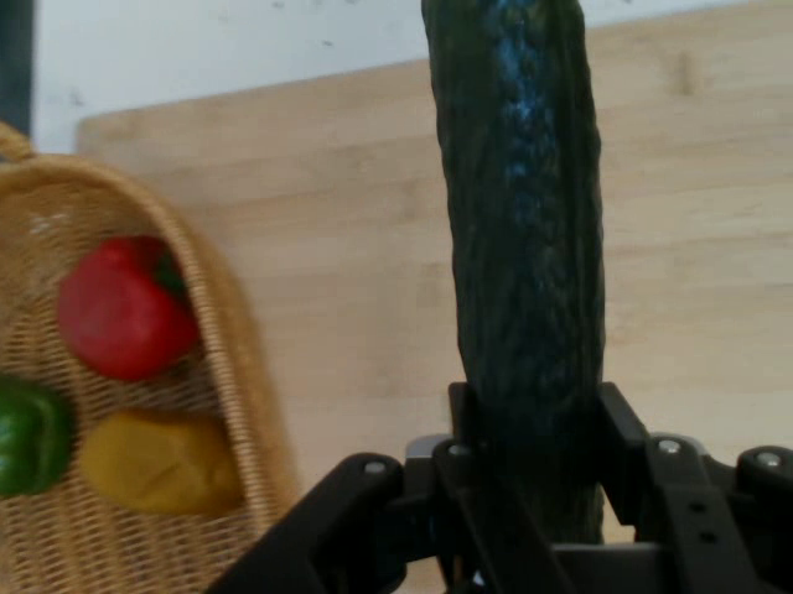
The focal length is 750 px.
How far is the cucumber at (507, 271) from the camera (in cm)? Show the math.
True size ≈ 3.1 cm
Edges: (455, 277), (601, 261)
Size in the image = √((601 − 455)² + (277 − 261)²) = 147 px
Depth = focal length × true size / size in the image = 750 × 3.1 / 147 = 15.8 cm
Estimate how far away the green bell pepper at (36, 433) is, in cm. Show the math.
True size ≈ 6.2 cm
Edges: (36, 384), (36, 493)
Size in the image = 493 − 384 = 109 px
Depth = focal length × true size / size in the image = 750 × 6.2 / 109 = 42.7 cm
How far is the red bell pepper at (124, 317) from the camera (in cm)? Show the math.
True size ≈ 7.2 cm
Edges: (101, 246), (145, 377)
Size in the image = √((145 − 101)² + (377 − 246)²) = 138 px
Depth = focal length × true size / size in the image = 750 × 7.2 / 138 = 39.1 cm
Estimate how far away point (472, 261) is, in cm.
15.7
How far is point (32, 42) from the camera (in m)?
0.56
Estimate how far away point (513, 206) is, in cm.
14.8
